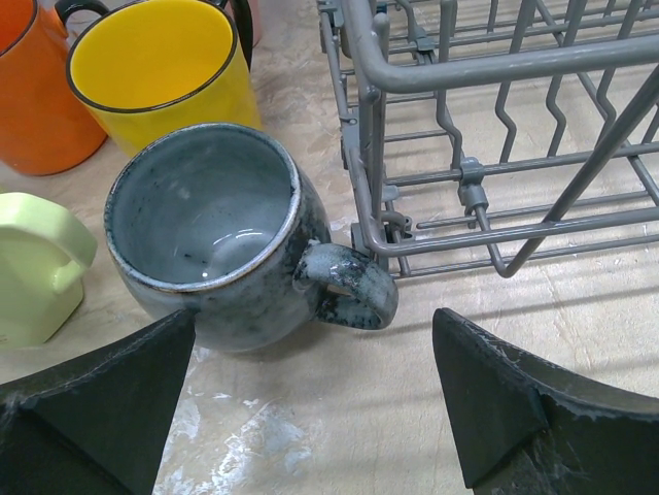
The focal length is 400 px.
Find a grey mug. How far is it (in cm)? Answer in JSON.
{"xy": [218, 232], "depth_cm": 21.5}
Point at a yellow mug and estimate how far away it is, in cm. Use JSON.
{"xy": [159, 67], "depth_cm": 25.0}
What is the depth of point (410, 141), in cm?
27.2
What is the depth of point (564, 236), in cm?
23.3
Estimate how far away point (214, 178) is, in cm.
19.7
